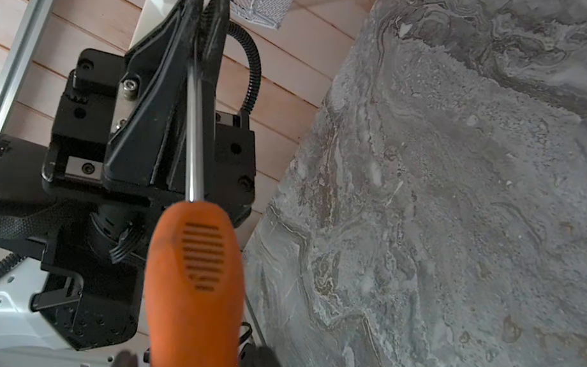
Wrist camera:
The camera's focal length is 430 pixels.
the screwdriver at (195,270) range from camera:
90 millimeters
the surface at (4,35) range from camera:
525 millimeters
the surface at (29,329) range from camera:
287 millimeters
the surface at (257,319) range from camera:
604 millimeters
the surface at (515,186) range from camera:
376 millimeters
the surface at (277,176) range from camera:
759 millimeters
